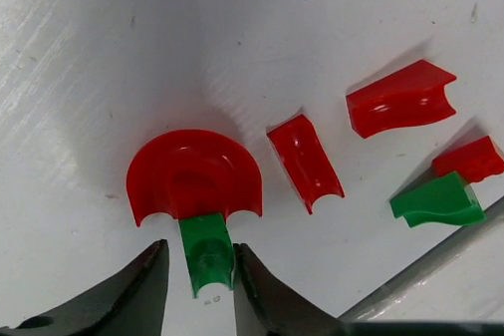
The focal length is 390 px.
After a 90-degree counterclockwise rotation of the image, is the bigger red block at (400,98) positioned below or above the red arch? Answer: above
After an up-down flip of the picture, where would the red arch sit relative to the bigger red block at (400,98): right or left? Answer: left
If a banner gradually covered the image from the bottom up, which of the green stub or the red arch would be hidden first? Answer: the green stub
